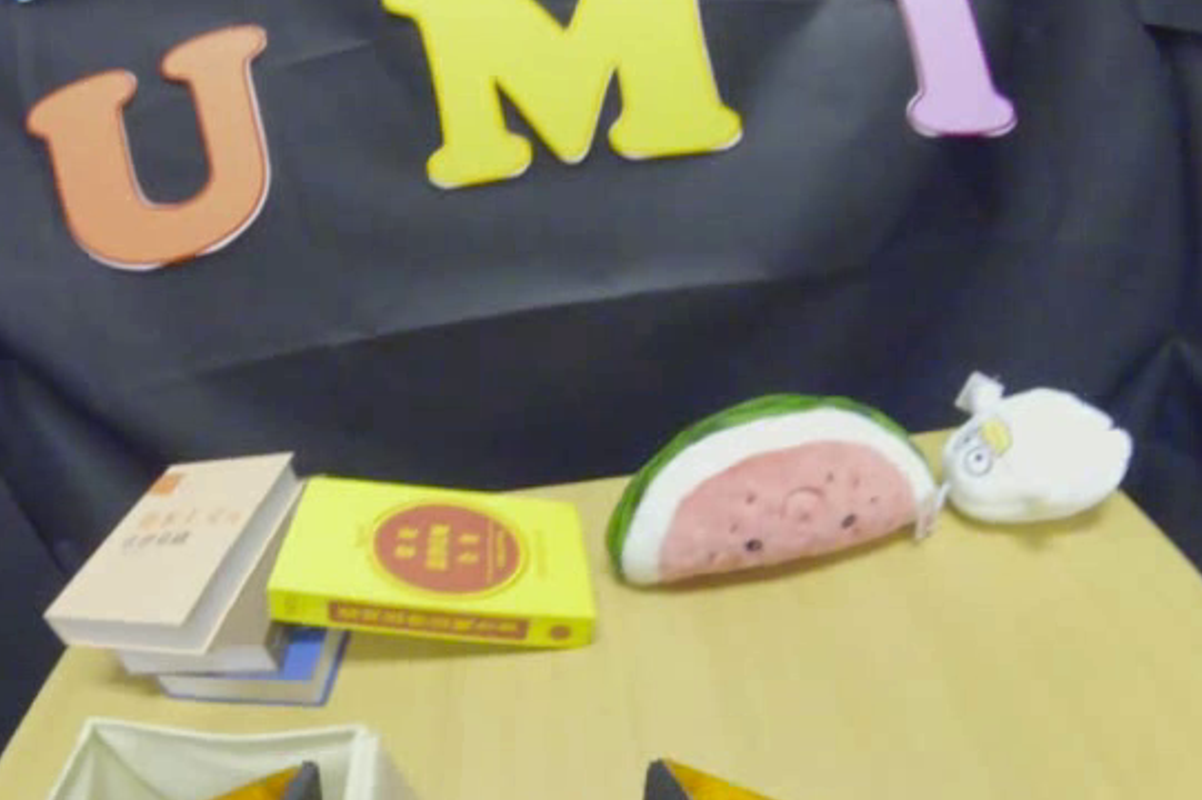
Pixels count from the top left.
Input: Given the storage box @ (149, 774) and the watermelon plush @ (792, 478), return the one farther from the camera.
1) the storage box
2) the watermelon plush
Output: 2
Input: how long the yellow book is?
1) 0.678 m
2) 0.267 m
3) 0.426 m
Output: 2
Input: Can you tell how far the yellow book is from the camera?
1) 0.135 m
2) 1.267 m
3) 0.285 m
4) 0.601 m
Output: 4
